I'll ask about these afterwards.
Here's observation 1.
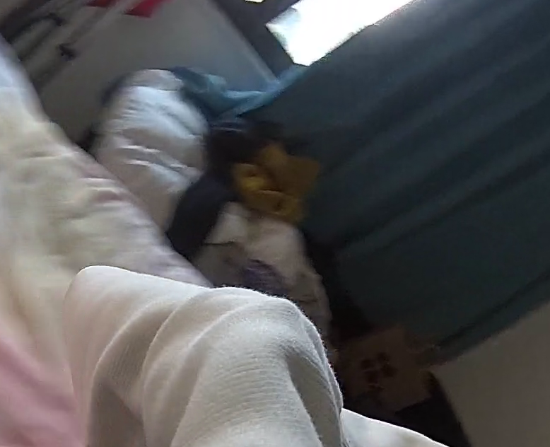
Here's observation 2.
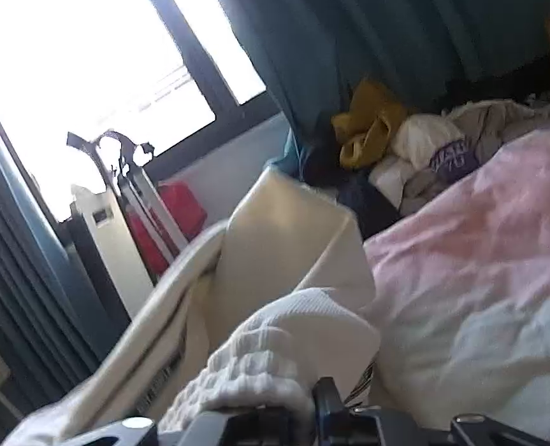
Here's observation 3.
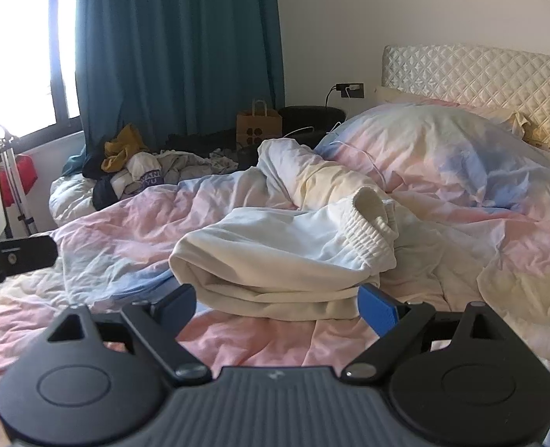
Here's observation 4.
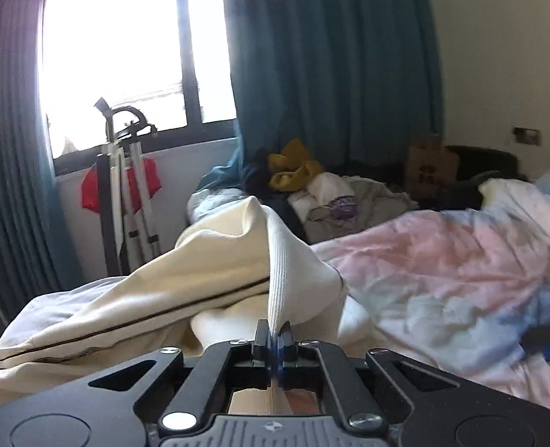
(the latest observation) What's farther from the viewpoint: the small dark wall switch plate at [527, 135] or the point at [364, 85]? The point at [364, 85]
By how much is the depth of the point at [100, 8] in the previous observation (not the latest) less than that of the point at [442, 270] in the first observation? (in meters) 0.90 m
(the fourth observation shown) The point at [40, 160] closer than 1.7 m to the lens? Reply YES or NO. YES
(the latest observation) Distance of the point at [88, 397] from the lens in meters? 0.06 m
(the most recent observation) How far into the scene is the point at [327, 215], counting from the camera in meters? 1.18 m
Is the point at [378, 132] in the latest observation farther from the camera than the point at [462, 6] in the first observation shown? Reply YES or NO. YES
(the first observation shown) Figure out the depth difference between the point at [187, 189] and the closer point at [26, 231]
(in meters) 0.75 m
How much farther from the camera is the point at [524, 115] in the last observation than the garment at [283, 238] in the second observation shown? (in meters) 0.92 m
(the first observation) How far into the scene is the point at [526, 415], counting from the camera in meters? 1.75 m
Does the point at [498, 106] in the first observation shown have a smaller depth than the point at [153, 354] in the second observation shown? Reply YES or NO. NO
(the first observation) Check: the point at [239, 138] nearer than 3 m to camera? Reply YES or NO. YES
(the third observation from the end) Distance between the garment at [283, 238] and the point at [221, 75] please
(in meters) 1.49 m
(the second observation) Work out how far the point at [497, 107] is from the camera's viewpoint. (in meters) 1.07 m
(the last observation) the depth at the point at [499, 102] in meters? 1.41 m
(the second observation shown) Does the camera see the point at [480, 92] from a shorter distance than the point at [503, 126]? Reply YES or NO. NO
